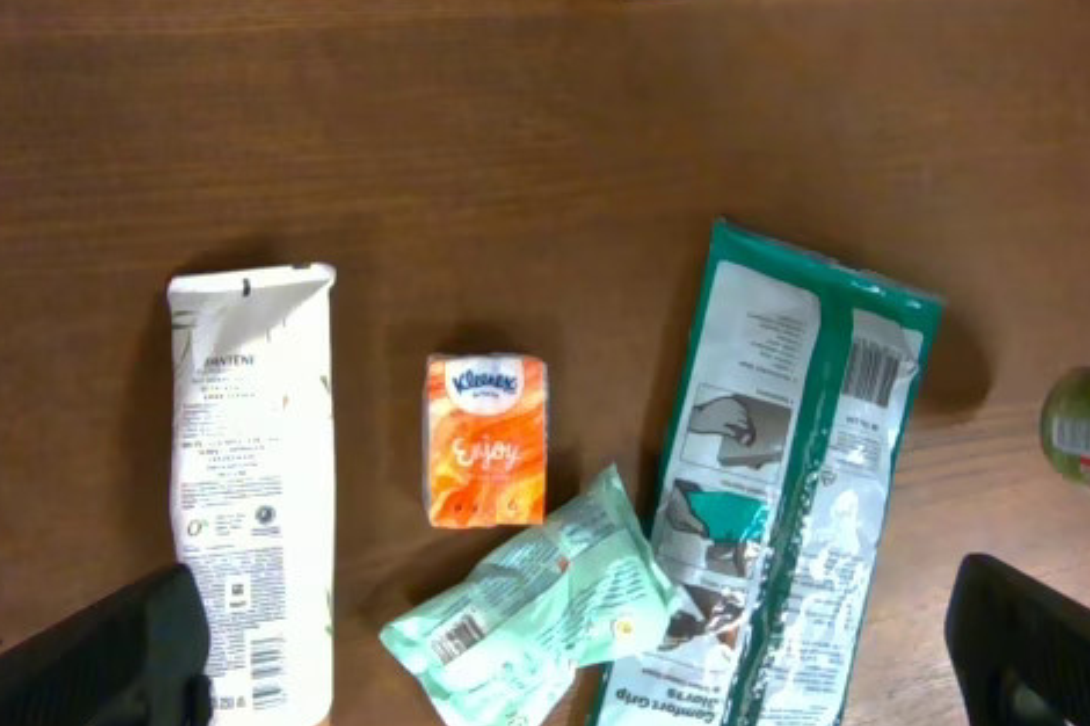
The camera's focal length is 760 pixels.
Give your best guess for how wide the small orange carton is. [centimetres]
5.3
